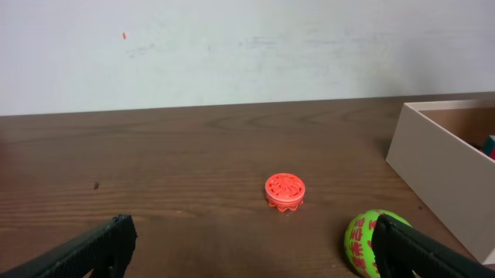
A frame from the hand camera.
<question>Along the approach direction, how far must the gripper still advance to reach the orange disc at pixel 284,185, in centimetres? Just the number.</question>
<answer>20.1</answer>
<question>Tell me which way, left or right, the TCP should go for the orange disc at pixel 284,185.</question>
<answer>right</answer>
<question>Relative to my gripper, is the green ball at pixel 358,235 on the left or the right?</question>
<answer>right</answer>
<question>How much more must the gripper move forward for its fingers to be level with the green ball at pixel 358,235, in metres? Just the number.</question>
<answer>0.098</answer>
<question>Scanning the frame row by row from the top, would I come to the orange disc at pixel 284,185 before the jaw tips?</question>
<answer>yes</answer>
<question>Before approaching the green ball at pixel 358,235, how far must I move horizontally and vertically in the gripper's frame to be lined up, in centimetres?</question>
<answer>10.1 right, then 11.0 down</answer>
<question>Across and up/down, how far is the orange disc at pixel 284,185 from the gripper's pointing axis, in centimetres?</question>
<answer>4.5 right, then 12.9 down</answer>
